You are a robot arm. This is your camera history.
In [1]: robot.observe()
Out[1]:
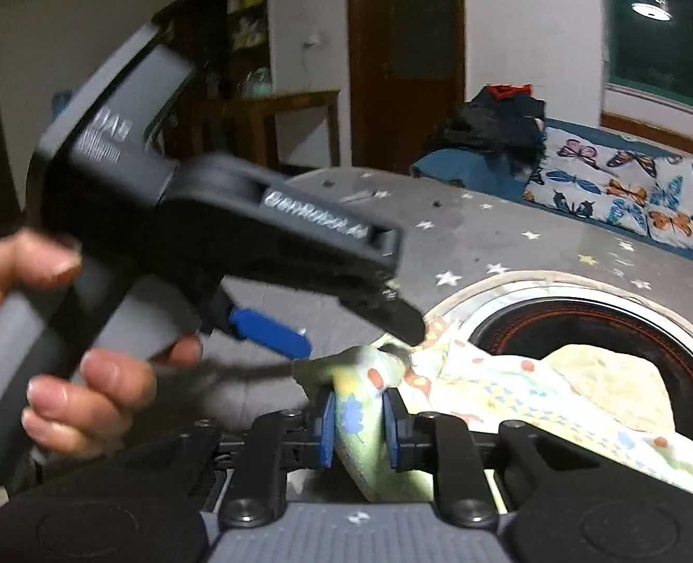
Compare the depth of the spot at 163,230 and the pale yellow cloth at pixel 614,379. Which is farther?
The pale yellow cloth at pixel 614,379

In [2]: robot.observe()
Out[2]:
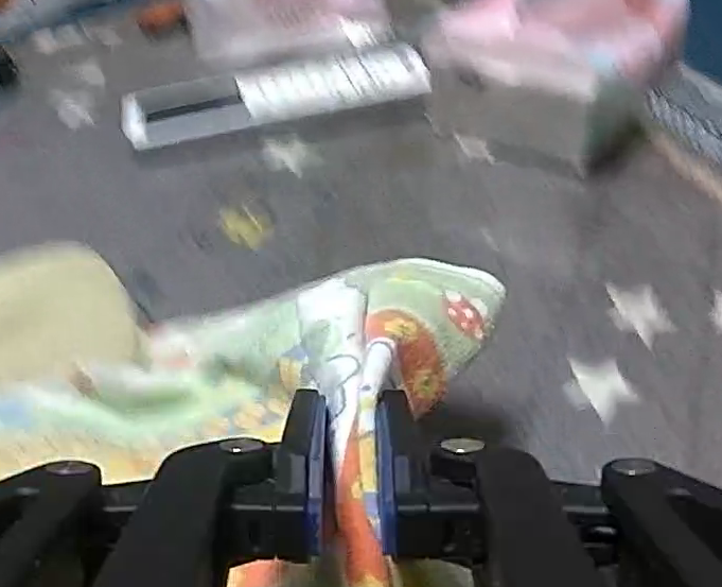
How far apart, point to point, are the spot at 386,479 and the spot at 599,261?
20.5 cm

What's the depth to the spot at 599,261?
28.6 cm

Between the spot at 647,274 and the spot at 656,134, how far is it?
10.9 cm

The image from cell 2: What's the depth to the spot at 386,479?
10.3 cm

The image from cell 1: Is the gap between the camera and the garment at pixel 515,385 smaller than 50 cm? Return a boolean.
True

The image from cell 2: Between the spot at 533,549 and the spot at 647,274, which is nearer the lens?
The spot at 533,549

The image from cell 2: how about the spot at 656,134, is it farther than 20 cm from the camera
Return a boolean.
True

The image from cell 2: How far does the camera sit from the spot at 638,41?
32.7 cm

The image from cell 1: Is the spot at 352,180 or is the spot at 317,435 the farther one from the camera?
The spot at 352,180

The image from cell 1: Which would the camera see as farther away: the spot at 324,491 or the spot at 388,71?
The spot at 388,71

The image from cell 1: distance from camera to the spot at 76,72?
317.2 cm

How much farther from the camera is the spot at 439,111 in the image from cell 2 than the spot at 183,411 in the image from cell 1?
13.1 cm

